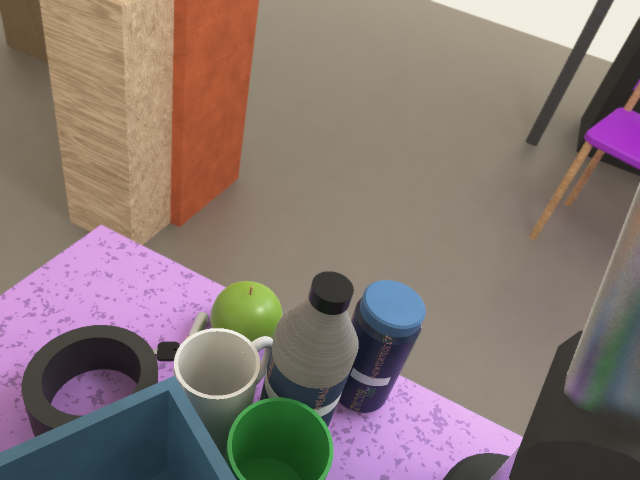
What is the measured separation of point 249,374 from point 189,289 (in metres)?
0.180

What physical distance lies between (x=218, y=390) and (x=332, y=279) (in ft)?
0.618

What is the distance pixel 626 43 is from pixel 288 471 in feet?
9.904

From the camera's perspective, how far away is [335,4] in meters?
3.792

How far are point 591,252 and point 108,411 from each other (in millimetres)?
2104

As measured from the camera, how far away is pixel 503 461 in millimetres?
469

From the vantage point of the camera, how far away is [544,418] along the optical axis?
31.7 cm

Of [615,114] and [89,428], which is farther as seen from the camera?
[615,114]

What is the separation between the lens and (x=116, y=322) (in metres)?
0.541

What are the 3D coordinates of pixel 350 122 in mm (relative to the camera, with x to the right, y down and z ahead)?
(143, -551, 2490)

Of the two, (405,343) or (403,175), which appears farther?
(403,175)

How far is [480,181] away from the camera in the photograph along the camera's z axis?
231.6cm

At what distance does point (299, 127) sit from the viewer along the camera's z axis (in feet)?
7.743

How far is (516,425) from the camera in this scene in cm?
139.8

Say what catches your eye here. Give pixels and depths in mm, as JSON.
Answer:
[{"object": "key", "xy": [166, 351], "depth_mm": 522}, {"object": "mug", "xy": [220, 374], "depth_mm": 473}]

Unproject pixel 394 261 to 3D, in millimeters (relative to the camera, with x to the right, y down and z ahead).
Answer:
(252, 73, 1800)

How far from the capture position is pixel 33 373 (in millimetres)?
430

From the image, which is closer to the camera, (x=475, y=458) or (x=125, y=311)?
(x=475, y=458)
